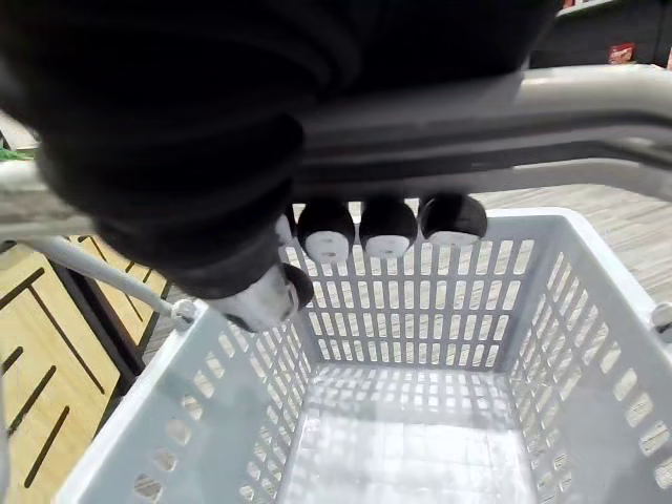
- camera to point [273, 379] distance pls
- 29.8 centimetres or so.
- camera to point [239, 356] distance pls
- 24.5 centimetres or so.
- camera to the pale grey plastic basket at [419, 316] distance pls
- 32.3 centimetres or so.
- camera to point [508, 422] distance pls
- 30.0 centimetres or so.
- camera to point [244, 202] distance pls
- 5.5 centimetres or so.
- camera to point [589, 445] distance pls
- 18.2 centimetres or so.
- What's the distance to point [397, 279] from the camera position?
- About 30.4 centimetres.
